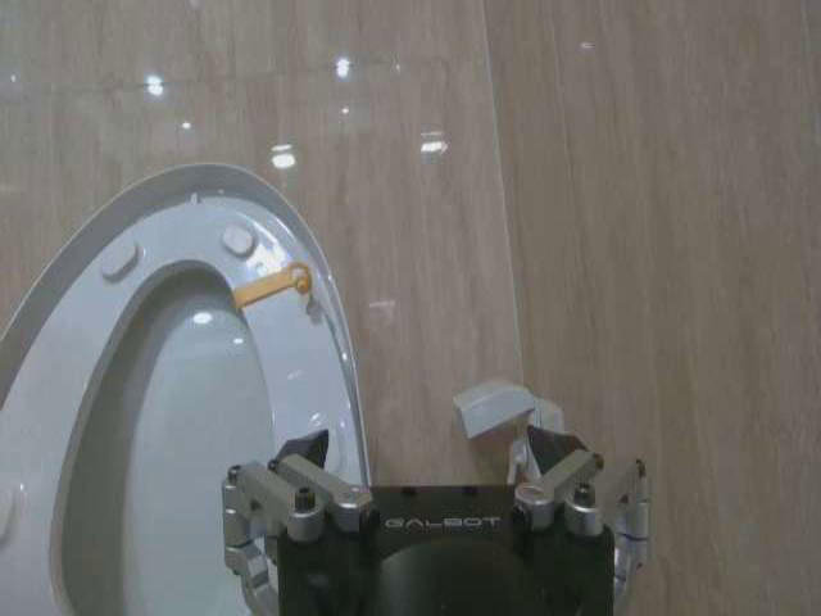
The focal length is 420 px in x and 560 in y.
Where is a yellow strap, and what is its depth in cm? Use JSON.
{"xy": [295, 276], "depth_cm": 45.2}
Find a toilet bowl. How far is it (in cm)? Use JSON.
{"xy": [177, 345], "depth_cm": 47.6}
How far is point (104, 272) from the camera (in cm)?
44.8
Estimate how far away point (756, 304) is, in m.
0.311
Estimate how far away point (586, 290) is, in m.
0.562
